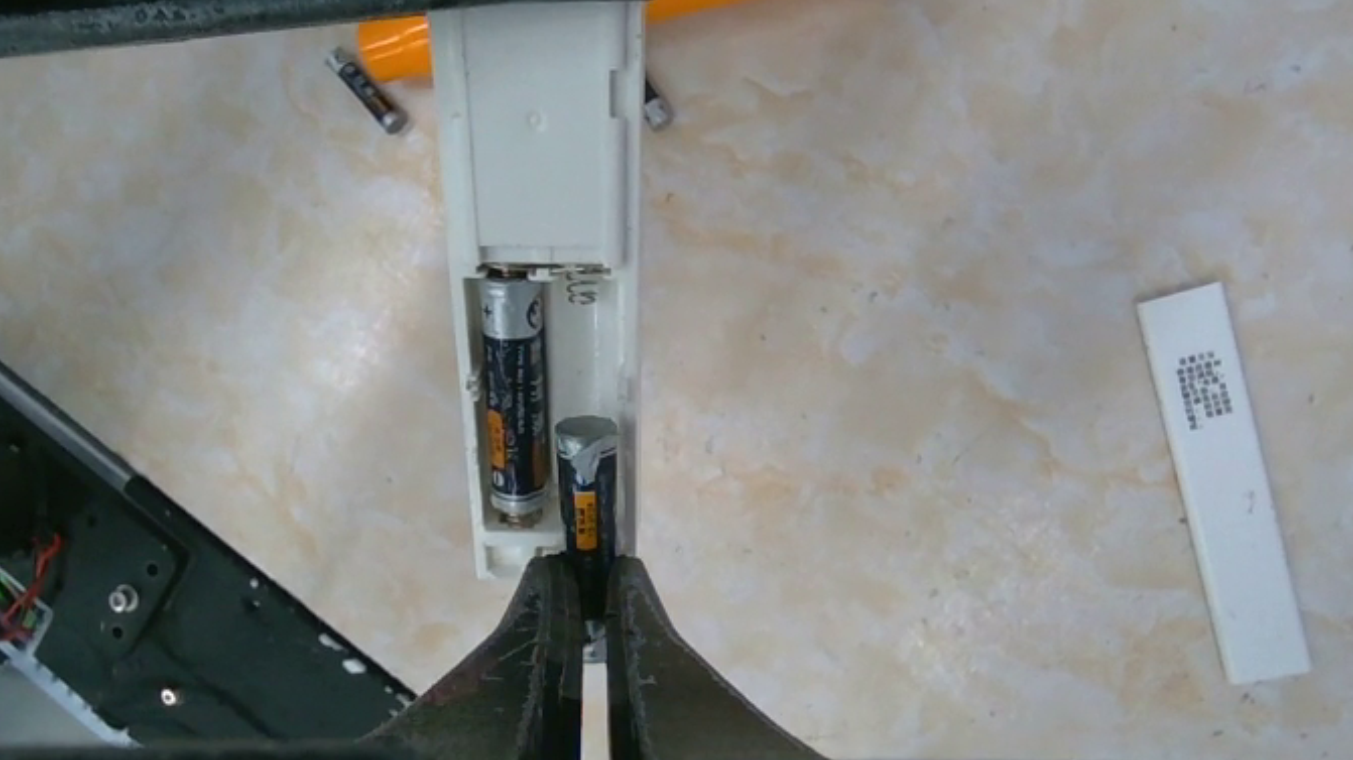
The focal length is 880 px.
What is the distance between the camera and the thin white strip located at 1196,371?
approx. 31.8 cm
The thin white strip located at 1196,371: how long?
approx. 15.0 cm
